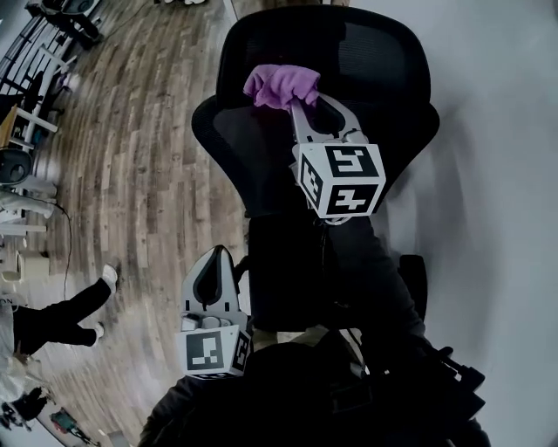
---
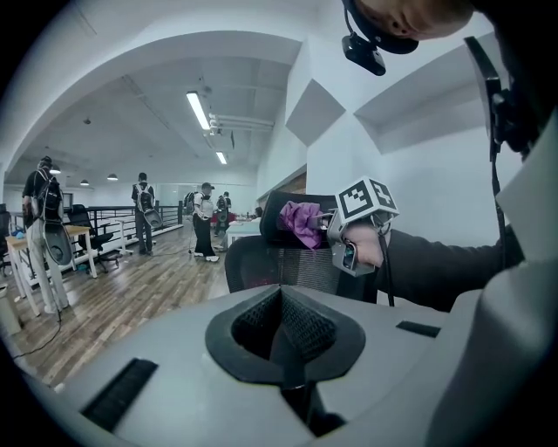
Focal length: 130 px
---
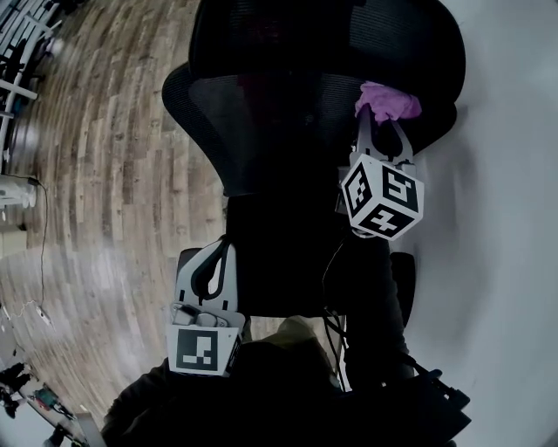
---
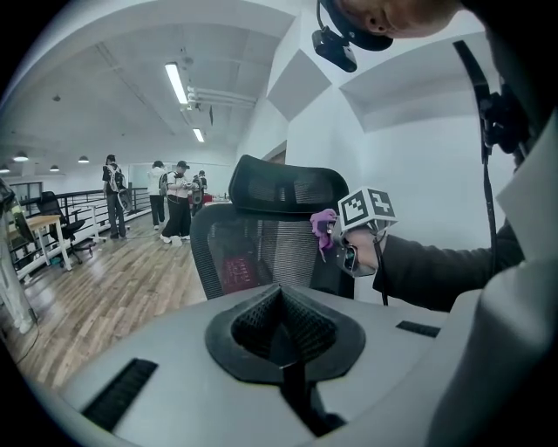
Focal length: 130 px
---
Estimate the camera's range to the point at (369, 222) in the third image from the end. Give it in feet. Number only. 0.6
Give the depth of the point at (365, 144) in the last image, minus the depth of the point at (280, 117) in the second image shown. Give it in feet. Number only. -4.6
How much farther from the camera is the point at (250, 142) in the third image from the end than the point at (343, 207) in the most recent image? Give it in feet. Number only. 10.9
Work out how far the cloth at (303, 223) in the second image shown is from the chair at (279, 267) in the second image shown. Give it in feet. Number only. 0.5
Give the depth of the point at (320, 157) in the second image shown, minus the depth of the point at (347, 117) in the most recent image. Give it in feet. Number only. 0.9
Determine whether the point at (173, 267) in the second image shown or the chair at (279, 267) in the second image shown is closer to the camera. chair at (279, 267) in the second image shown
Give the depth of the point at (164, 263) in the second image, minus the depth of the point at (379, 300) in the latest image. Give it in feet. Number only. 5.0
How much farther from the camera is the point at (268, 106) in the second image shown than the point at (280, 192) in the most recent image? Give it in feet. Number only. 5.7
